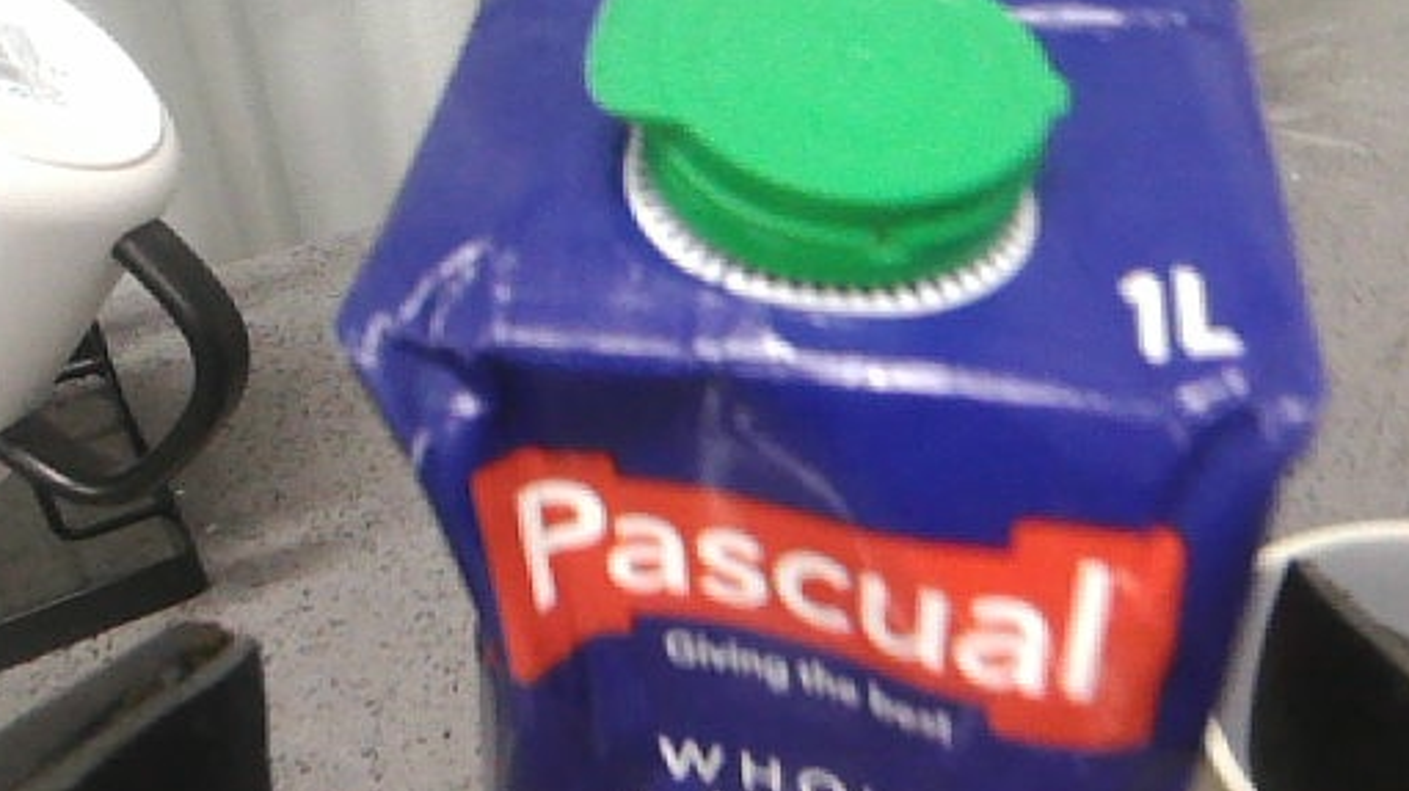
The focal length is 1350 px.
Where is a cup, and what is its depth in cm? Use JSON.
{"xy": [26, 141], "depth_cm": 25.7}
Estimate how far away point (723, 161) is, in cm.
8.5
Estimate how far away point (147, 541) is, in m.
0.350
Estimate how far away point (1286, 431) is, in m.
0.084
